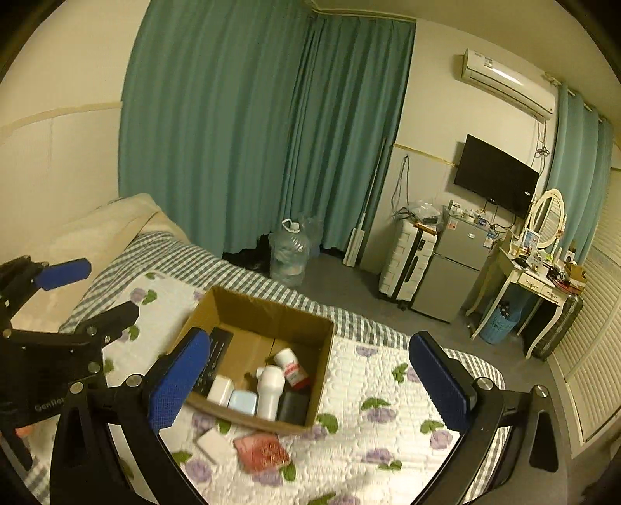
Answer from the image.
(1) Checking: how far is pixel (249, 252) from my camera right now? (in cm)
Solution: Approximately 199.1 cm.
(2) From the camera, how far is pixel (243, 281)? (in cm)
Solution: Approximately 56.7 cm.
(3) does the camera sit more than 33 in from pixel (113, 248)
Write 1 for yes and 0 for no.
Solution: 0
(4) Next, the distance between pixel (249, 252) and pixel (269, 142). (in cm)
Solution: Approximately 93.9 cm.
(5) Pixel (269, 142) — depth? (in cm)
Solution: Approximately 176.3 cm.
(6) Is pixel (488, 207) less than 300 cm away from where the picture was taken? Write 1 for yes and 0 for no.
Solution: 1
